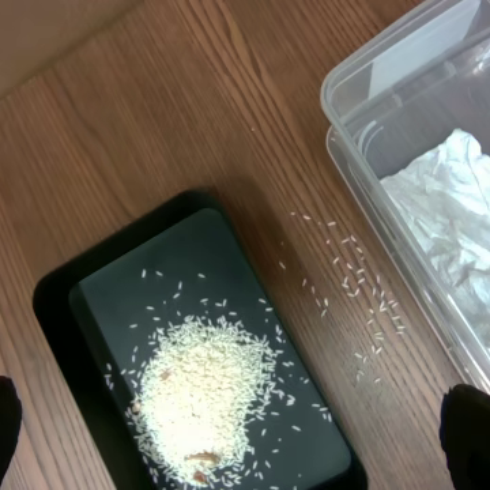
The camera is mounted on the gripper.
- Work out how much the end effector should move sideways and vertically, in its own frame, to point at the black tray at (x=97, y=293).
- You'd move 125 millimeters to the left and 147 millimeters down.
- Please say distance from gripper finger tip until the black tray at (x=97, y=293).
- 337 millimeters away.
